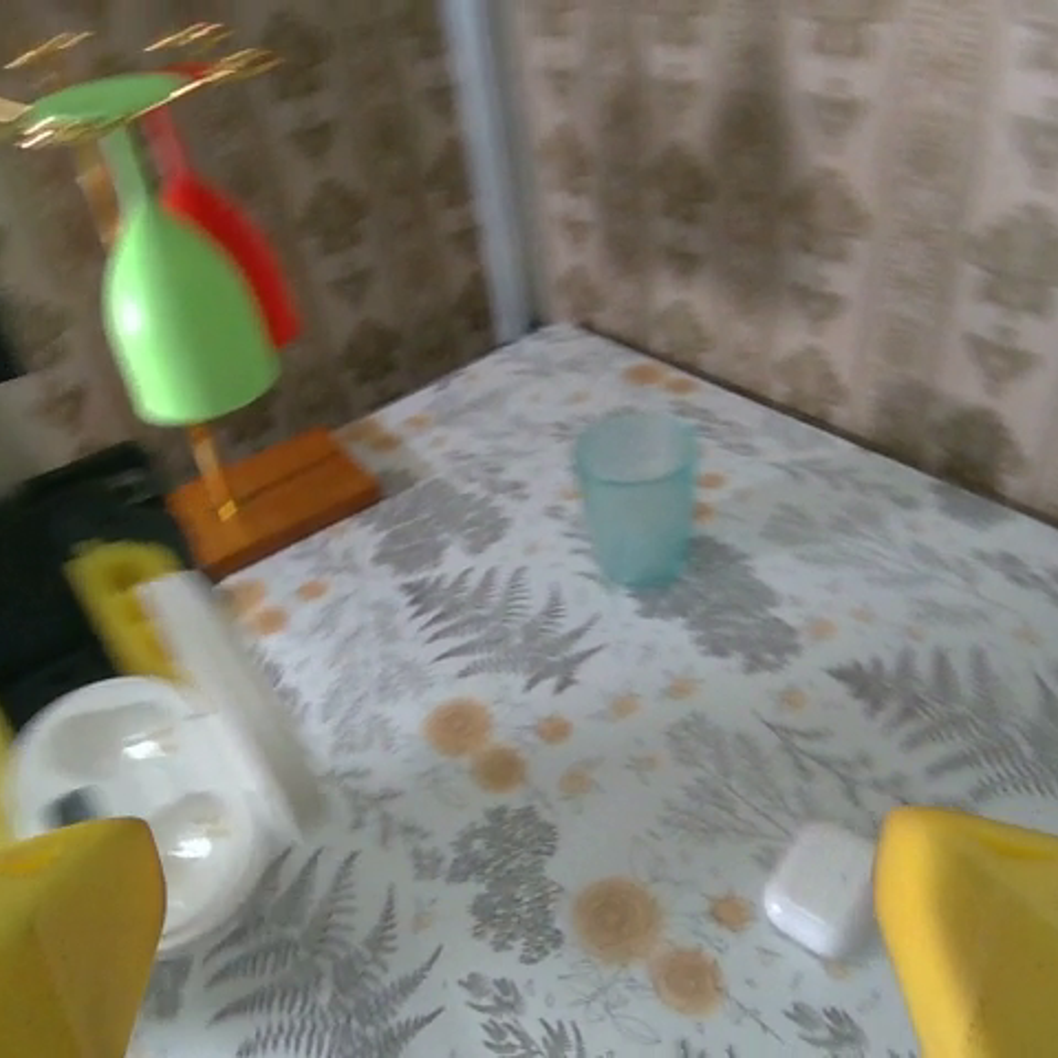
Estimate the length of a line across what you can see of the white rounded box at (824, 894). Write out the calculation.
True span ≈ 5.7 cm
Edges: (800, 943), (855, 833)
Apparent span = √((855 − 800)² + (943 − 833)²) = 123 px
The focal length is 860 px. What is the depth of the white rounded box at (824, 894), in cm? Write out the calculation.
Depth = focal length × true span / apparent span = 860 × 5.7 / 123 = 39.9 cm
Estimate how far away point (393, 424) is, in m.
0.790
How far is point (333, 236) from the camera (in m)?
0.799
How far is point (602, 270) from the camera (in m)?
0.842
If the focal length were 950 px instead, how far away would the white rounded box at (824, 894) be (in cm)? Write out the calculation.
Depth = focal length × true span / apparent span = 950 × 5.7 / 123 = 44.0 cm
